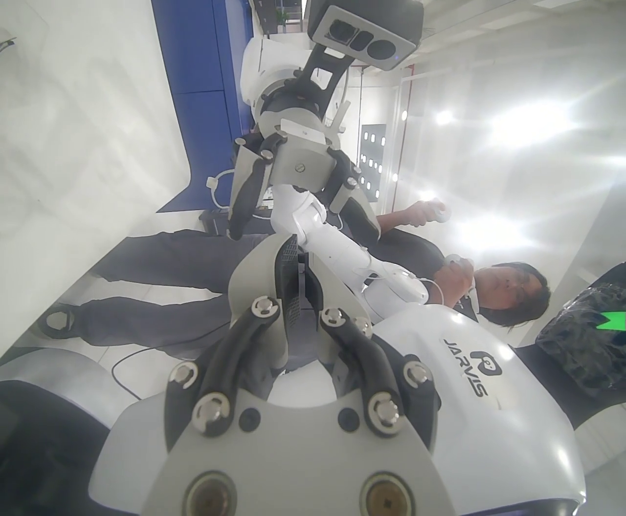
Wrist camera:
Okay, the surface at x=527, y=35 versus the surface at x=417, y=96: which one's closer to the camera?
the surface at x=527, y=35
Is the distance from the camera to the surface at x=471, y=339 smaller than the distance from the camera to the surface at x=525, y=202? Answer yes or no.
yes
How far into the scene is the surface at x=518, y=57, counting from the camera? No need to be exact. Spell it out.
three hundred ninety-five centimetres
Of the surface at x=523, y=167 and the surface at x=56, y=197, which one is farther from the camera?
the surface at x=523, y=167
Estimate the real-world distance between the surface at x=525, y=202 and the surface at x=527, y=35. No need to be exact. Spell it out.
three hundred nine centimetres
